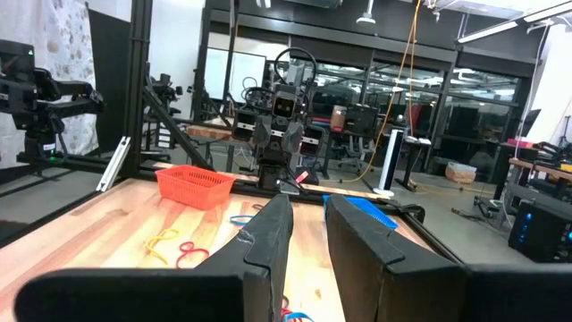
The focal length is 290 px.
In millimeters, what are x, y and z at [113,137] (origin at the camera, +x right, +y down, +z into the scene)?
(-2133, -270, 3620)

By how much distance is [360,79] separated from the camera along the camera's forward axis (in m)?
4.353

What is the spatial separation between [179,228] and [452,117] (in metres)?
4.912

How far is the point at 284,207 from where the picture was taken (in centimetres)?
9.2

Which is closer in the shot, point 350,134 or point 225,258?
point 225,258

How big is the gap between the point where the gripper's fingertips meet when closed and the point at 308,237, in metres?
0.497

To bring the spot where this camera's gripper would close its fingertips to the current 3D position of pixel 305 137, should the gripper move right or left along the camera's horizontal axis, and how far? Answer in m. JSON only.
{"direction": "right", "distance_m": 0.033}

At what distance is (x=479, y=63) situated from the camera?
432.9cm

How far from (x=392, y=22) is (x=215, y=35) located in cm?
252.3

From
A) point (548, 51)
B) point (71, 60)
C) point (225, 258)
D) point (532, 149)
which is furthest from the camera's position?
point (548, 51)

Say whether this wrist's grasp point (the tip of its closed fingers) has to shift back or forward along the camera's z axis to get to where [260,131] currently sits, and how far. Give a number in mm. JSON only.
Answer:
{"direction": "forward", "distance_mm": 470}

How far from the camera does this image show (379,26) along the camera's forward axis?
4.194 metres

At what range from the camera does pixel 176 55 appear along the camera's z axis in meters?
3.121

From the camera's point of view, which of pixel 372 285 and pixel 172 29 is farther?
pixel 172 29

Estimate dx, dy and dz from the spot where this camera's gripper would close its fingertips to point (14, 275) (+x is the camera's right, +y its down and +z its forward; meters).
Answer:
(-0.339, 0.123, 0.243)

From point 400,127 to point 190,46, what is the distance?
118.40 inches

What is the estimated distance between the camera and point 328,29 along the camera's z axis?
4.198 m

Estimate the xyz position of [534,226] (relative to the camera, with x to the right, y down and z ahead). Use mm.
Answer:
(2348, 639, 2709)

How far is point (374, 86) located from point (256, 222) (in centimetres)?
461.4

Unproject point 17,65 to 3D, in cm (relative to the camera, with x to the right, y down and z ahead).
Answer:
(-65.6, -22.8, 70.8)

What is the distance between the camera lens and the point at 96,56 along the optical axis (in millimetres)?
3206

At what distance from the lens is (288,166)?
771mm

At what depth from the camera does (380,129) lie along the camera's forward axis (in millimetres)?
4124

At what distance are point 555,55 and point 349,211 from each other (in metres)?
5.219

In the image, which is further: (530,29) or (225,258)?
(530,29)

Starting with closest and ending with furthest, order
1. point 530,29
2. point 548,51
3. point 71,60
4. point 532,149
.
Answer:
point 71,60, point 532,149, point 548,51, point 530,29

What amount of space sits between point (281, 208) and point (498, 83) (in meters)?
5.492
